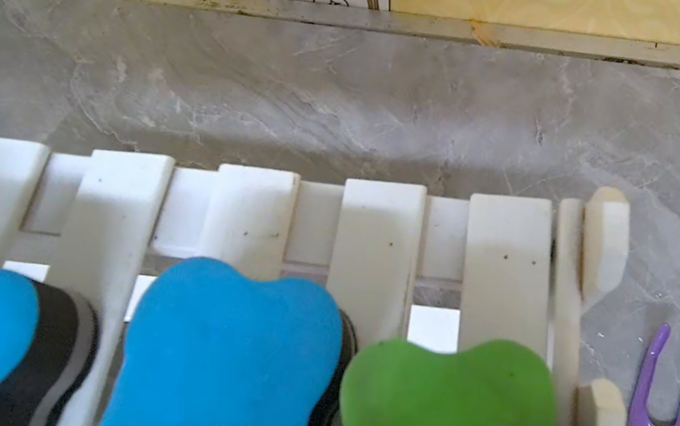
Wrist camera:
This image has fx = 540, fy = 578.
- Is point (468, 179) nearer than 30 cm to the camera or not?
= no
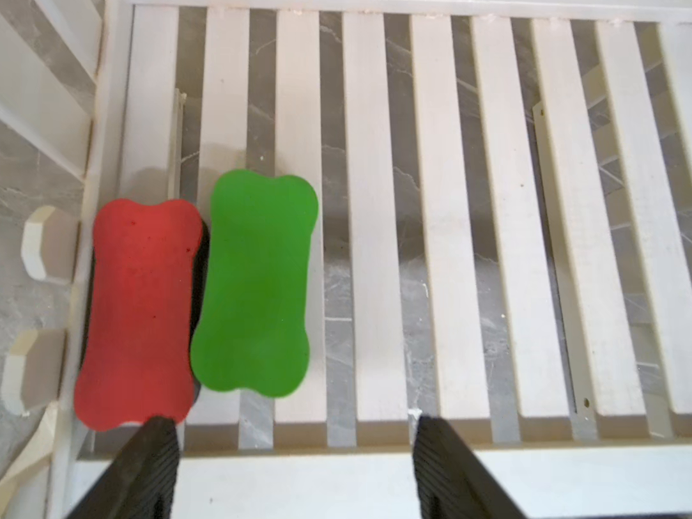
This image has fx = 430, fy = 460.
- Is point (152, 261) nearer than 7.4 cm to the camera or not?
= no
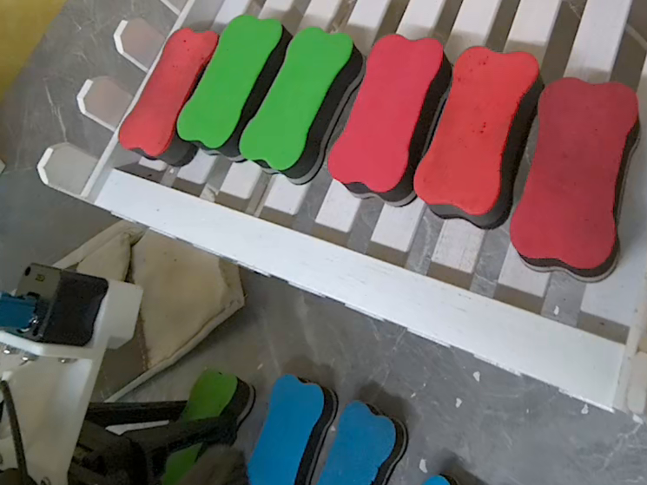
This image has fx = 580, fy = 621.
- Is point (276, 300) nearer than 100 cm to the camera or not?
= yes
